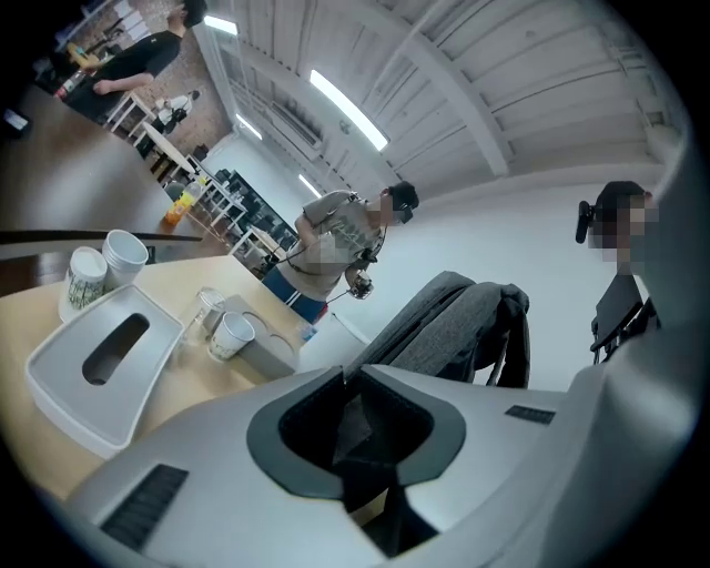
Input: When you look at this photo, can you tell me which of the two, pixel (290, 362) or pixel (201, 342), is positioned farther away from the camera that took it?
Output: pixel (290, 362)
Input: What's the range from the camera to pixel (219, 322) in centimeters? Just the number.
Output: 28
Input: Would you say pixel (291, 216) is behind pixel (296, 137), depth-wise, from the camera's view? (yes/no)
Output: yes
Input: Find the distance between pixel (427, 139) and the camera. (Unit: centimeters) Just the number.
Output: 152
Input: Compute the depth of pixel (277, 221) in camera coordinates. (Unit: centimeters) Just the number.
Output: 356
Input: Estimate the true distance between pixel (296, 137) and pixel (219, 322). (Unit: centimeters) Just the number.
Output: 382
